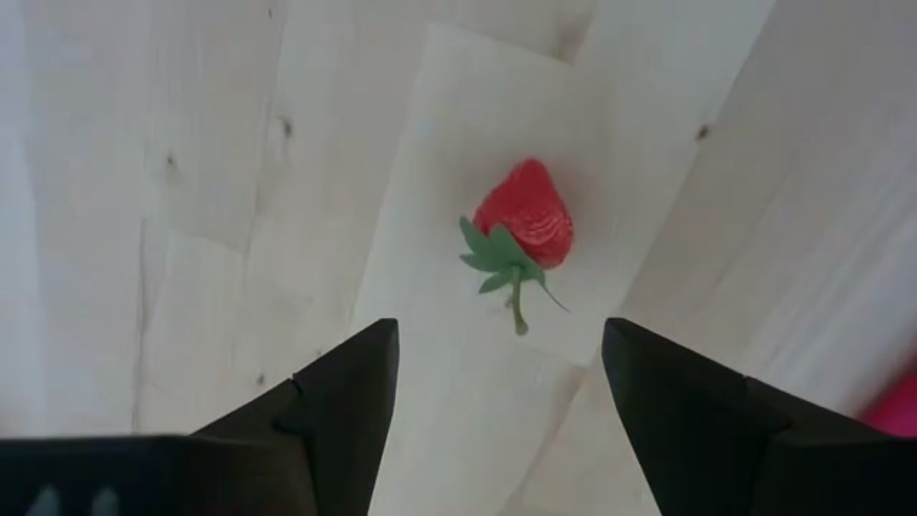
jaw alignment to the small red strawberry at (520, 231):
1 cm to the right, 2 cm up
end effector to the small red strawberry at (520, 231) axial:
3 cm
